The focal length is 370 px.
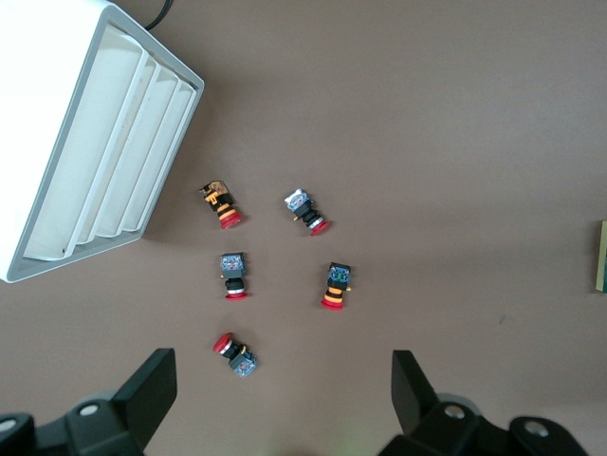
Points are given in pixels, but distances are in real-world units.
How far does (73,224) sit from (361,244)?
0.424m

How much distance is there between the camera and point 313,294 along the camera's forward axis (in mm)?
649

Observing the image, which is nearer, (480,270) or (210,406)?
(480,270)

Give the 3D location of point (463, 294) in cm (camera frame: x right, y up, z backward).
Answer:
(27.6, -10.9, -64.4)

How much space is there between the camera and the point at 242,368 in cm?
65.0

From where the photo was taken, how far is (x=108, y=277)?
0.653 m

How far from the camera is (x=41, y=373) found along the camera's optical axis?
0.682 meters

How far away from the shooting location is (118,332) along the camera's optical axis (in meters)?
0.667

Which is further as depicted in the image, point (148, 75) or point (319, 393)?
point (319, 393)

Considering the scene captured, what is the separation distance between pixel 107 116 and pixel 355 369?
0.554 meters

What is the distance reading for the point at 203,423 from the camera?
0.690m

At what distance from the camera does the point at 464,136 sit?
0.605 m

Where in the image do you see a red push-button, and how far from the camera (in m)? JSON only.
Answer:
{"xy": [235, 352], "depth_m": 0.649}

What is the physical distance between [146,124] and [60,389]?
54.0cm

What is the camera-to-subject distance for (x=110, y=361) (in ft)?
2.217

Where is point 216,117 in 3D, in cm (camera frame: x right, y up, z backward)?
(-14.9, 19.1, -61.0)

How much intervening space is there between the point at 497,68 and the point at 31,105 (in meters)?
0.634

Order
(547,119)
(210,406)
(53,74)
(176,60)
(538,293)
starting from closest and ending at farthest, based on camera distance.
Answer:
(53,74), (176,60), (547,119), (538,293), (210,406)
